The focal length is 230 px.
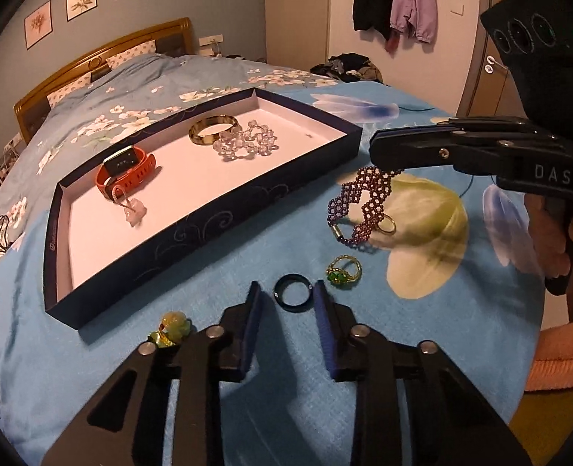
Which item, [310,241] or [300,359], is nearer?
[300,359]

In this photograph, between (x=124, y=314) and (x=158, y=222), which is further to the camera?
(x=158, y=222)

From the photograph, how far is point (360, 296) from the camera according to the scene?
0.13 m

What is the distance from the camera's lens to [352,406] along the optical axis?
89 mm

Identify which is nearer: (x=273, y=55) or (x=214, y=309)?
(x=214, y=309)

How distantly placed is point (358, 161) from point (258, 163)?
0.10 meters

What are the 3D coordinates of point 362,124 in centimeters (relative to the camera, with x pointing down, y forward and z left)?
(-14.4, 27.0, -10.1)

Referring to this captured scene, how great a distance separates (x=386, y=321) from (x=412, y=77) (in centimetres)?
168.8

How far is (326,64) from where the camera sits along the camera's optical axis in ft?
4.48

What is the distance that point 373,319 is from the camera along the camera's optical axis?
119 millimetres

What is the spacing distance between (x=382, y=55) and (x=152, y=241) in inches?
71.55

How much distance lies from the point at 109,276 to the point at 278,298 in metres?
0.10

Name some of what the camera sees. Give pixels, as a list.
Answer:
- dark ring [293, 292]
- limp purple beaded bracelet [362, 205]

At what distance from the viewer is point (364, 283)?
0.437ft

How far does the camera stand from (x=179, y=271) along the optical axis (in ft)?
0.45

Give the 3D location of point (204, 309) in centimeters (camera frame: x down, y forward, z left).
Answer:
(4.4, 12.3, 4.7)

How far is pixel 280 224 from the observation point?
16.2cm

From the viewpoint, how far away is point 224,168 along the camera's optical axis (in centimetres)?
20.3
